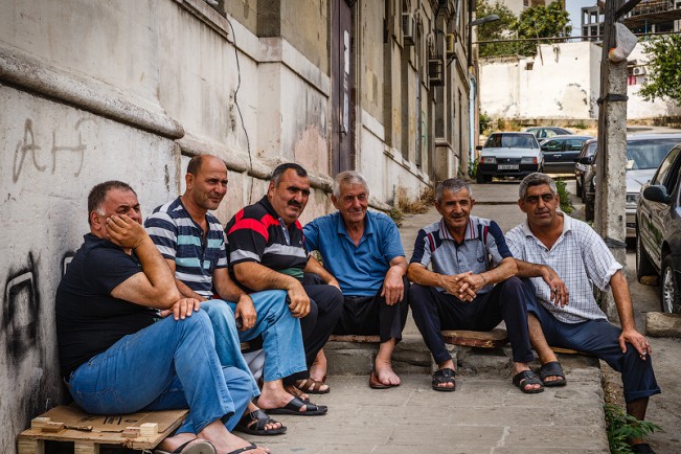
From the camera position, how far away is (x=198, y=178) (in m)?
4.68

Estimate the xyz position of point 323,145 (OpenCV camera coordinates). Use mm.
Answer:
(-211, -1021, 10293)

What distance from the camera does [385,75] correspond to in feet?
51.9

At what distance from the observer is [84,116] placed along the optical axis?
430cm

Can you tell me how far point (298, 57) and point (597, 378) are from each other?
5.01 meters

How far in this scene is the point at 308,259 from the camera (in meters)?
5.56

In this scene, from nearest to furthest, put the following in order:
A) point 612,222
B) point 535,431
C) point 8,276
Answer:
point 8,276, point 535,431, point 612,222

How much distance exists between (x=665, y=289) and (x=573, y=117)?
4364 cm

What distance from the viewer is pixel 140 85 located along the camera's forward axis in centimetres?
520

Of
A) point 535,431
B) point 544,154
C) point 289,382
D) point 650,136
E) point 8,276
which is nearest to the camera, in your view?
point 8,276

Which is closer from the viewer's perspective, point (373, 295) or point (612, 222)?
point (373, 295)

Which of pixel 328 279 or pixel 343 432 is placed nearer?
pixel 343 432

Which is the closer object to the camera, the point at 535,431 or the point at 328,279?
the point at 535,431

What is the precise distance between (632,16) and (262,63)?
445 cm

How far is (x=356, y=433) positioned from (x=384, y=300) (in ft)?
4.56

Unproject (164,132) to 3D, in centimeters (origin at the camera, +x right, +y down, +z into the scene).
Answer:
(-115, -62, 536)

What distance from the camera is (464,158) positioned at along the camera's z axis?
3308cm

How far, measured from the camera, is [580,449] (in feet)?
13.0

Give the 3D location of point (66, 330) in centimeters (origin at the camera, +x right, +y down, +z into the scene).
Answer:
(-132, 50, 393)

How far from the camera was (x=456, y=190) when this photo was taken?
554 cm

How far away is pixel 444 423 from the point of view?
4.49 meters

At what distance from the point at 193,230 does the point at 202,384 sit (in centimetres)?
115

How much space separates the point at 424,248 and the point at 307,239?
83cm
